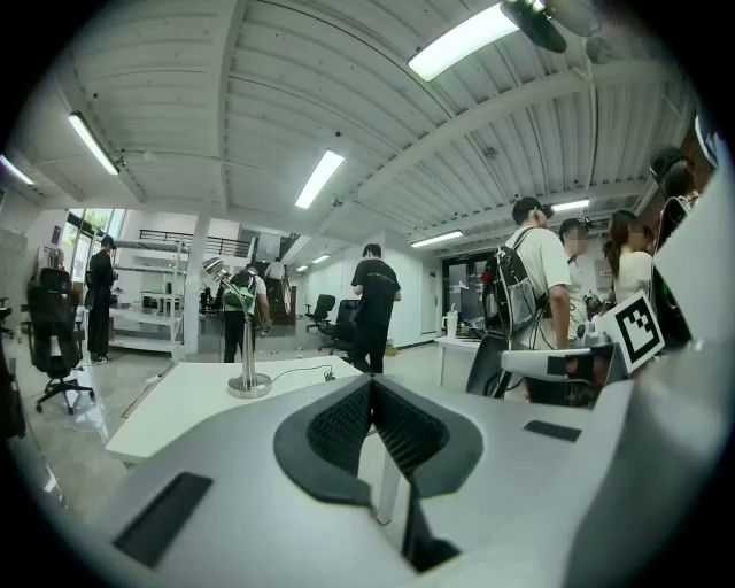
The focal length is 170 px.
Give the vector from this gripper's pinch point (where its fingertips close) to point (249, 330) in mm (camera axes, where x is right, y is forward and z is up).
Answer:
(-384, 367, -71)

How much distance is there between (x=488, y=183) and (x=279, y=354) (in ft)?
14.48

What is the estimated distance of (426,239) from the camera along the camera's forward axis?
3.26 meters

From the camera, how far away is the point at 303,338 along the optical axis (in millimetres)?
3538

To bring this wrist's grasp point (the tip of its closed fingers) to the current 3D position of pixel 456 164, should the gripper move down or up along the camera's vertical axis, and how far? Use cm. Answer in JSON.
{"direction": "up", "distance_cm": 163.3}

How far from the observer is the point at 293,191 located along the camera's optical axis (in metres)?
2.40

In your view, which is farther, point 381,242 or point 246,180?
point 381,242

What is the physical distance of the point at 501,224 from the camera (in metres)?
2.96

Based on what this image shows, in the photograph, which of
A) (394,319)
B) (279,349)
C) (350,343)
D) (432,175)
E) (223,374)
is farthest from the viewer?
(394,319)

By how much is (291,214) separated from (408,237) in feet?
8.81

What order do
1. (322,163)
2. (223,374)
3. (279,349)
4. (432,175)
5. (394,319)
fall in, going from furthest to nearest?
(394,319) → (279,349) → (432,175) → (322,163) → (223,374)

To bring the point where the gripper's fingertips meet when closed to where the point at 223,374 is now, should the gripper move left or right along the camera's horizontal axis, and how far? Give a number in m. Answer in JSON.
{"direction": "left", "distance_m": 0.582}

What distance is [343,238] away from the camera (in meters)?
4.06

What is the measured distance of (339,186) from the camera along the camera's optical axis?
2.35 m

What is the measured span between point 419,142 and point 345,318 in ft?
9.42

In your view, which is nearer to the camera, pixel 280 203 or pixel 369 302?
pixel 369 302

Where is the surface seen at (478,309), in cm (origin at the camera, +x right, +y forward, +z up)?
(138.3, 197.0, -23.7)

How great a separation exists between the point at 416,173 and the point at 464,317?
1917 mm

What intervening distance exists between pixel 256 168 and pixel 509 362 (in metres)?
2.89

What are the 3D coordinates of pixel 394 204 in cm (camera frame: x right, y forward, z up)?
(44.0, 278.4, 148.2)

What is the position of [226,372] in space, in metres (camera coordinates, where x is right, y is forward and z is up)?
(-0.577, 0.547, -0.333)

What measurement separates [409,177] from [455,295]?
3791mm

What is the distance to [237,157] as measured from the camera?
1.55m

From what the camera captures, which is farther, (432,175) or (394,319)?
(394,319)

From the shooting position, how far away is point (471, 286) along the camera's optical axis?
14.572ft

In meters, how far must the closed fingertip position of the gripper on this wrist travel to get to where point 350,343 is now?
2.59

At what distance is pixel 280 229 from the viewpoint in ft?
10.50
